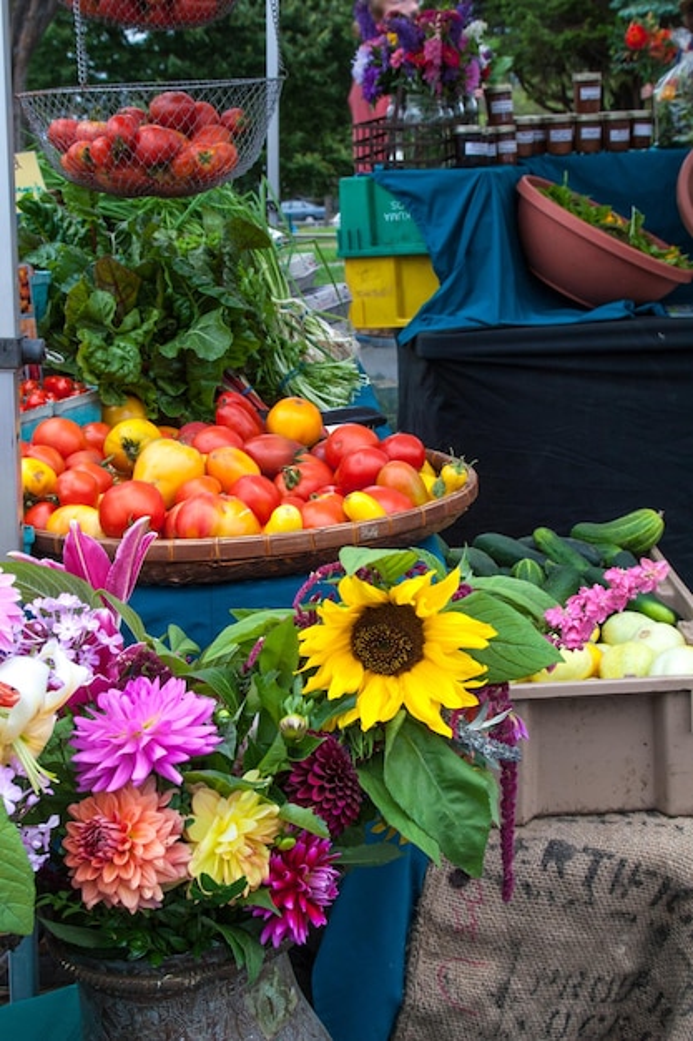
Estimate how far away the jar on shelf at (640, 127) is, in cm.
449.2
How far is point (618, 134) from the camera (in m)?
4.457
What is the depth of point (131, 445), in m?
2.246
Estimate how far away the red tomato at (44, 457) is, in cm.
209.6
